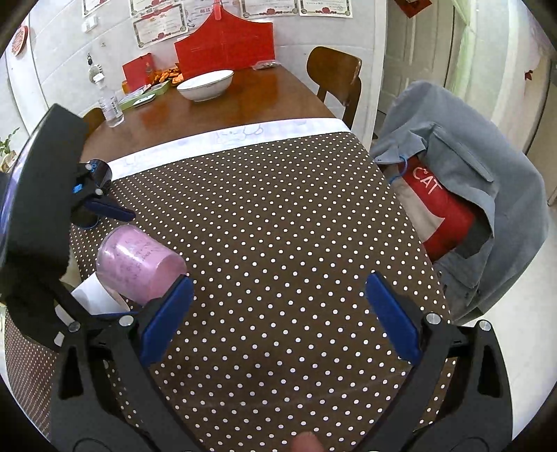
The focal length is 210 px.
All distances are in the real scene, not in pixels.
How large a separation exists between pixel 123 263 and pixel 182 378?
11.2 cm

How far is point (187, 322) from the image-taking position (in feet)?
0.539

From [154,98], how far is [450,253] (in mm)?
1071

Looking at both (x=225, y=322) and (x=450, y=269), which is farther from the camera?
(x=450, y=269)

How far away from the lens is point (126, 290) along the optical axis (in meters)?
0.145

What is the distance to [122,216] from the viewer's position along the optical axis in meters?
0.182

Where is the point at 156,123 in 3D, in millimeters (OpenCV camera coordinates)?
(-322, -246, 457)

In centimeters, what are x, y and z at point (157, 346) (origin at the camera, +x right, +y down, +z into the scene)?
(-5.1, 5.4, 6.8)

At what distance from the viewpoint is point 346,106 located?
0.659 meters

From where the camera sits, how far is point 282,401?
0.120 metres

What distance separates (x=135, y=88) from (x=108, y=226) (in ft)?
3.042

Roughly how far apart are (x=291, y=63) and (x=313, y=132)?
896 millimetres

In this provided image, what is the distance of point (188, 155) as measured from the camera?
0.327 m

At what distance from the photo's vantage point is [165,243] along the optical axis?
8.64 inches

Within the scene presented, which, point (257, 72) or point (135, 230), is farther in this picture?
point (257, 72)

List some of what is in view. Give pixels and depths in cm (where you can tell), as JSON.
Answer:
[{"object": "plastic bottle", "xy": [111, 104], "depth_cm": 49.7}, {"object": "bare wooden table", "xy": [244, 104], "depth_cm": 44.9}, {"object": "white cup", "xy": [94, 296]}, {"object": "pink cup", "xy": [139, 264], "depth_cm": 14.6}, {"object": "white bowl", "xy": [205, 83]}]

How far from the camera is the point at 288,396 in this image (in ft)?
0.400

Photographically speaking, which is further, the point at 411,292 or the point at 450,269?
the point at 450,269
